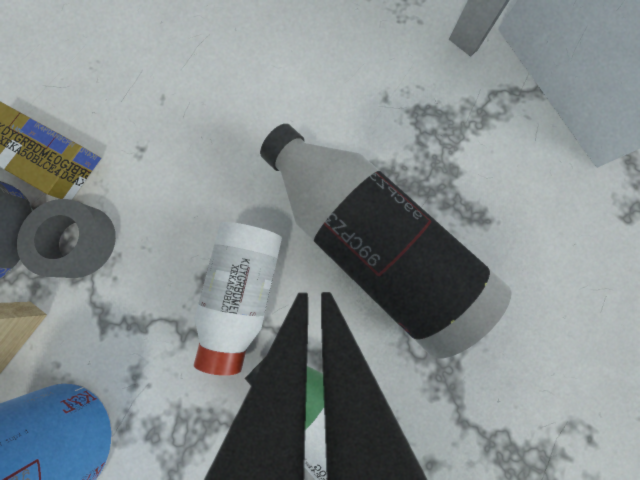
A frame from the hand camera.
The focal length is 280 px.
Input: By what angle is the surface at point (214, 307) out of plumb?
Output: 77 degrees
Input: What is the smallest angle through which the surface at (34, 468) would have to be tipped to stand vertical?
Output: 0 degrees
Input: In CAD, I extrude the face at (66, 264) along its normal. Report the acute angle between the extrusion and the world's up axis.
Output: 0 degrees
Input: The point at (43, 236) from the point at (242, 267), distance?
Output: 16.1 cm
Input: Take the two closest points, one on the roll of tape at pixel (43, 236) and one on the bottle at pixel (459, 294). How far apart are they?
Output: 12.9 cm
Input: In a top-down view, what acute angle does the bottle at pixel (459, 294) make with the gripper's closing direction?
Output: 45 degrees
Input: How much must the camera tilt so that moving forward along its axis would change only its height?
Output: 10 degrees
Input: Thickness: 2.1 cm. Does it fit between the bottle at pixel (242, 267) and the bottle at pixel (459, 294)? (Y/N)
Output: N
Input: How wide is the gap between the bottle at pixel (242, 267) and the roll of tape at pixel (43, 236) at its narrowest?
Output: 8.7 cm
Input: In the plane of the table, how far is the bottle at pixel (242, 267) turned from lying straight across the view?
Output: 79 degrees
